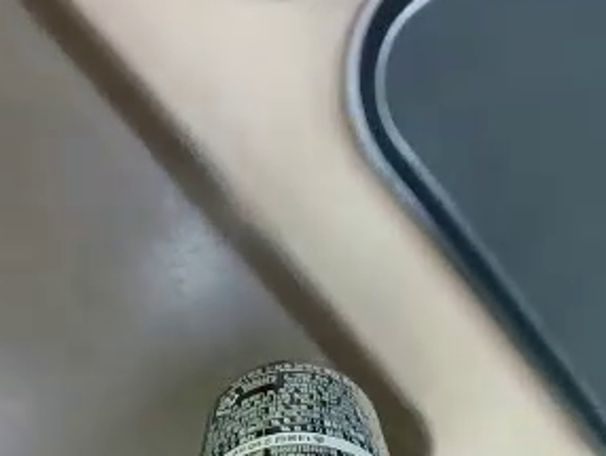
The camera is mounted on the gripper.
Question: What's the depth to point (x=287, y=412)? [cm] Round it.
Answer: 17 cm

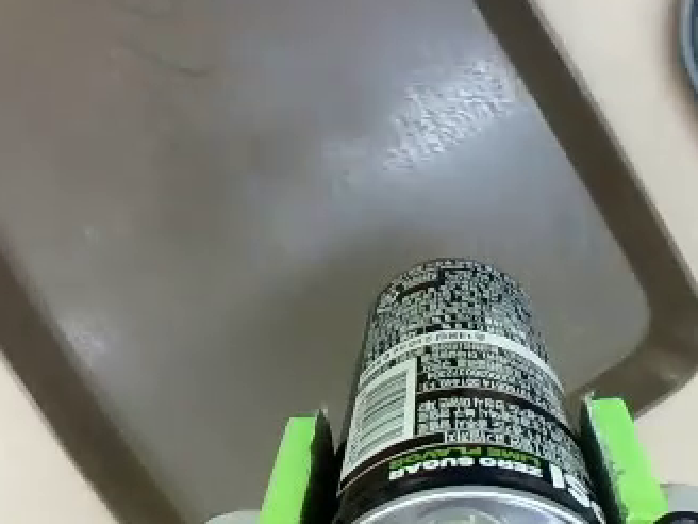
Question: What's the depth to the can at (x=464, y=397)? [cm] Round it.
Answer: 13 cm

